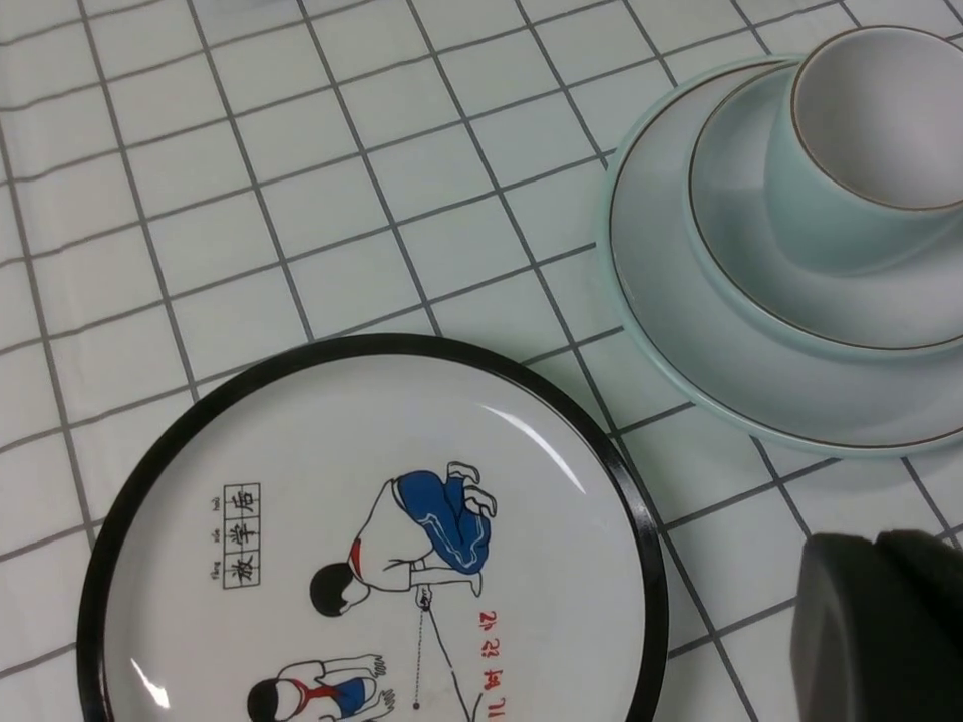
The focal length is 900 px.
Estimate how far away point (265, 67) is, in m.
0.41
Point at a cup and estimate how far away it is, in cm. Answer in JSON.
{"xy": [890, 146], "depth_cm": 32.8}
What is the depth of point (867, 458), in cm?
32.4
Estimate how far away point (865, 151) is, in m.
0.33
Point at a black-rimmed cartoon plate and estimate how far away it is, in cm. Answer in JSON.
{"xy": [377, 560], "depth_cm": 31.5}
